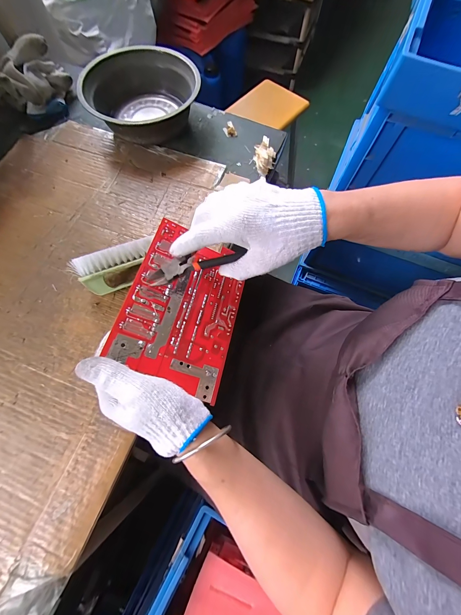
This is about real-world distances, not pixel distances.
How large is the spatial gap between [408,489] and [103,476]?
28.4 centimetres

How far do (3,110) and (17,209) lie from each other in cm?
22.4

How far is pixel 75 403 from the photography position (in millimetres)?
301

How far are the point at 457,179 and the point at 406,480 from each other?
32.0 cm

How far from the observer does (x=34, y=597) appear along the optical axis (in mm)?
238

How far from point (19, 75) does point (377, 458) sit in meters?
0.702

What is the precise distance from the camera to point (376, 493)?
182 mm

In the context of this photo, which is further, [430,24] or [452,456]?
[430,24]

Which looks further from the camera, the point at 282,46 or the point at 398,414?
the point at 282,46

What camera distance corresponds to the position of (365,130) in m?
0.434

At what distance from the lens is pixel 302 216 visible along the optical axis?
0.232 meters

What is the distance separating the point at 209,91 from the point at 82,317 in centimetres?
138.4

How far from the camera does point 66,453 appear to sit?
0.283m

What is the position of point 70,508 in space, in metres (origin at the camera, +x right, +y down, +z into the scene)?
(-0.167, 0.209, 0.264)

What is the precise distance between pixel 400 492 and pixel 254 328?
34.5cm

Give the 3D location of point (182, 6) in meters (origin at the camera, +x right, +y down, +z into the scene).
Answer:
(-0.202, -1.262, 1.064)

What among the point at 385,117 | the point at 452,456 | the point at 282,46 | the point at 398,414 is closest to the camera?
the point at 452,456

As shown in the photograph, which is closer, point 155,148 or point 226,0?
point 155,148

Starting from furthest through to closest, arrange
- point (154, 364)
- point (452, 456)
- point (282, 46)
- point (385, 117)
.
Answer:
point (282, 46) > point (385, 117) > point (154, 364) > point (452, 456)

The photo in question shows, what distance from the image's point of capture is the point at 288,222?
0.757 feet

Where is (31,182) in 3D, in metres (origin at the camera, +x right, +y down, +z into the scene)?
(-0.323, -0.203, 0.411)

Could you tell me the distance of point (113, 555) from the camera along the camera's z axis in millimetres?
868

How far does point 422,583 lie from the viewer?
146 mm
